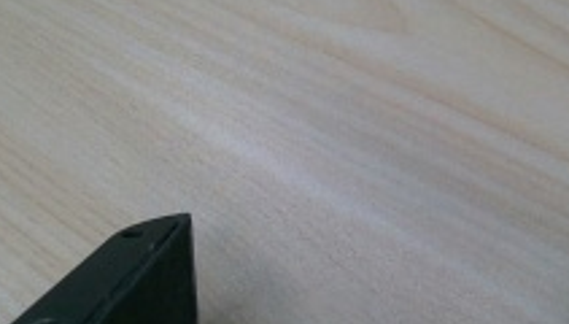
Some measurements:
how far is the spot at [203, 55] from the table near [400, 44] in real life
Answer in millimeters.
About 45 millimeters.
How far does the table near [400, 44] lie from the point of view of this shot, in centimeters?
Roughly 13.6 centimeters.
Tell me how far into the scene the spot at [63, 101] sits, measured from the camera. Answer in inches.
Around 5.4 inches.
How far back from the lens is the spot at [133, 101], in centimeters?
13.5 centimeters.
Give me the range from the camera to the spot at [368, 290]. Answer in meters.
Roughly 0.105 meters from the viewpoint.
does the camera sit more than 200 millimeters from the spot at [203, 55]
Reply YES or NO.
NO
